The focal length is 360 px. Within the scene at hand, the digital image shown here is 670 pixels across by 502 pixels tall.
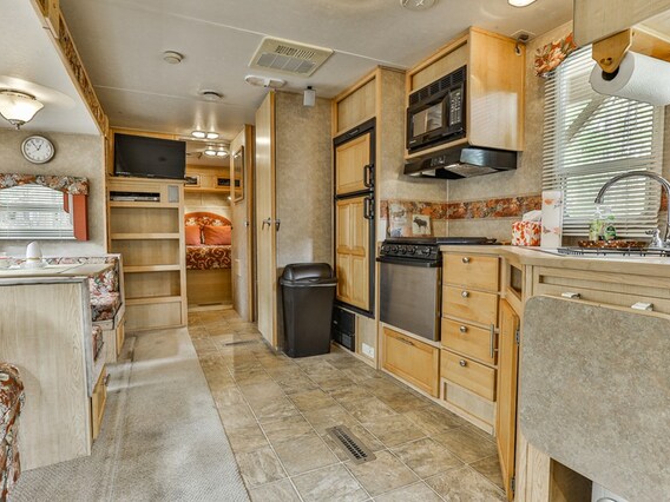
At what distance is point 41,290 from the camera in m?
1.72

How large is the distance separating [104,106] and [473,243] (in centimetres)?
401

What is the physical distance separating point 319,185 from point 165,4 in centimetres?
196

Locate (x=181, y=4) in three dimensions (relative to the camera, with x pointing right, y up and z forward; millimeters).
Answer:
(-919, 1469, 2113)

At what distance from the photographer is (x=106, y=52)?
265cm

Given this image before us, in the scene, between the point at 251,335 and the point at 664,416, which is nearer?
the point at 664,416

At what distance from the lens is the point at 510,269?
5.99 feet

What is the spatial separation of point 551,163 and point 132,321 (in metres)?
4.43

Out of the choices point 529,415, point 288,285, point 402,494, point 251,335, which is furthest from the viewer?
point 251,335

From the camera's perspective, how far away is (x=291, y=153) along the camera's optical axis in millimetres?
3546

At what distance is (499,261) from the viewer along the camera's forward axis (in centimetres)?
200

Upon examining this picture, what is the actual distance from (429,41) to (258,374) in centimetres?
286

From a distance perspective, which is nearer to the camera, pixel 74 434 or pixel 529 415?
pixel 529 415

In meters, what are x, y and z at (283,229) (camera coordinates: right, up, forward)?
(-0.51, 0.21, 3.52)

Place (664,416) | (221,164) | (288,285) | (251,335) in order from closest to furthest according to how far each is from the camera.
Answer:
(664,416) → (288,285) → (251,335) → (221,164)

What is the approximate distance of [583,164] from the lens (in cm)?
227

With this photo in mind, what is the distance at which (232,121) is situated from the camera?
4506 millimetres

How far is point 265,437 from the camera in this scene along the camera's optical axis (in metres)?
2.03

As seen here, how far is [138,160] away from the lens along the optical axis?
4286 millimetres

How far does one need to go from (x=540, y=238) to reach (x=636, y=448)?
1.54 metres

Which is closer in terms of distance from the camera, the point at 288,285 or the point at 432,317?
the point at 432,317

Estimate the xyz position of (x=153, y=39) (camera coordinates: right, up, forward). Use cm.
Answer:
(-128, 150, 250)

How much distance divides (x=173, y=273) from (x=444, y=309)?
350cm
